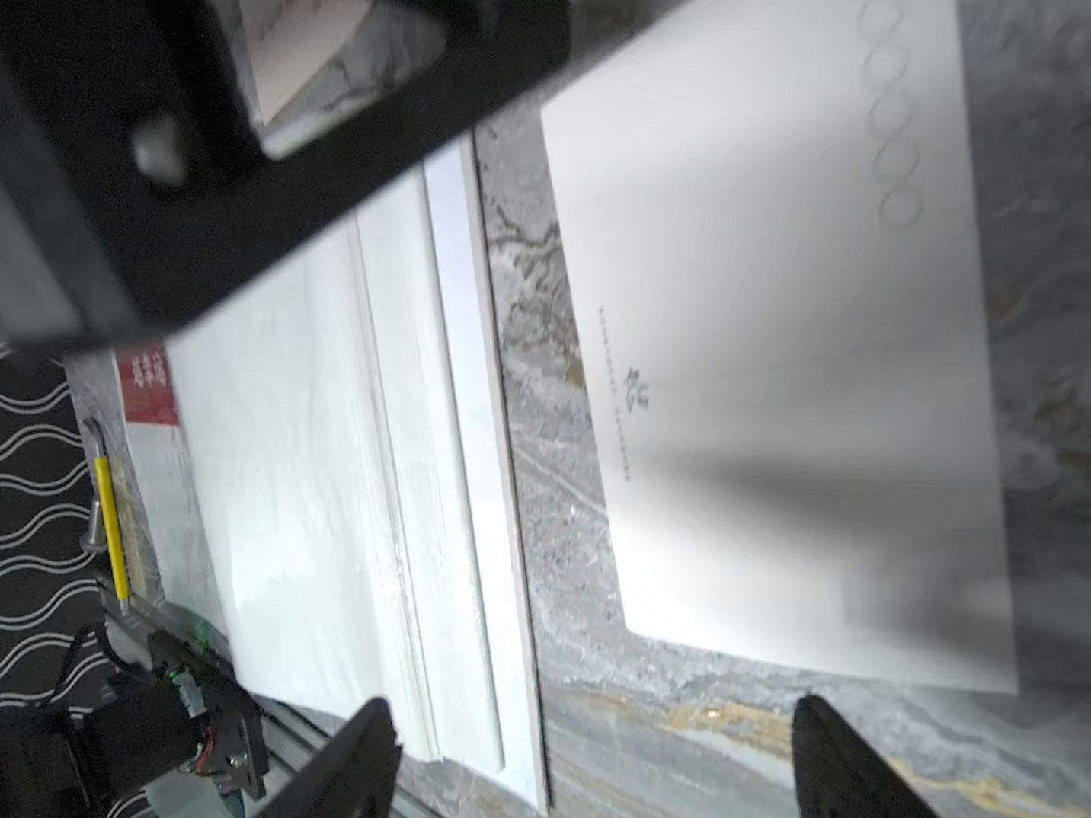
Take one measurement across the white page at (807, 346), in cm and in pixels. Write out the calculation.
Physical size: about 9.3 cm
Opposite edges: (585, 367), (985, 330)
Size in pixels = sqrt((985 - 585)^2 + (367 - 330)^2) = 402 px
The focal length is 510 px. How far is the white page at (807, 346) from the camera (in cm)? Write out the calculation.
Distance = focal length * physical size / size in pixels = 510 * 9.3 / 402 = 11.8 cm
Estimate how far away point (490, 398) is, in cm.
17.2
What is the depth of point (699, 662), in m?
0.146
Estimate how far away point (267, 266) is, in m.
0.073
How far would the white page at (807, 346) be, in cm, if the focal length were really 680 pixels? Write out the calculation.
Distance = focal length * physical size / size in pixels = 680 * 9.3 / 402 = 15.7 cm
